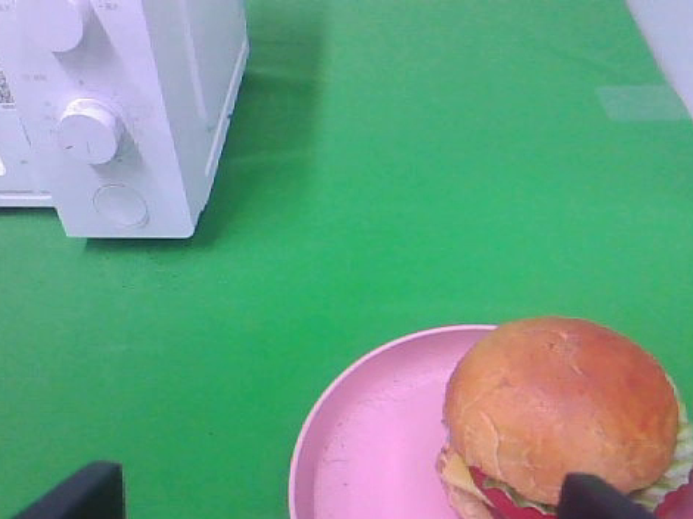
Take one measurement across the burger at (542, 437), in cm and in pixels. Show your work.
True span ≈ 11.7 cm
Endpoints: (448, 497), (659, 365)
Span in pixels = sqrt((659 - 448)^2 + (497 - 365)^2) = 249 px
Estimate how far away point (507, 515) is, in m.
0.335
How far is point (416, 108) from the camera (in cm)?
64.2
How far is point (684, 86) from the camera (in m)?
0.667
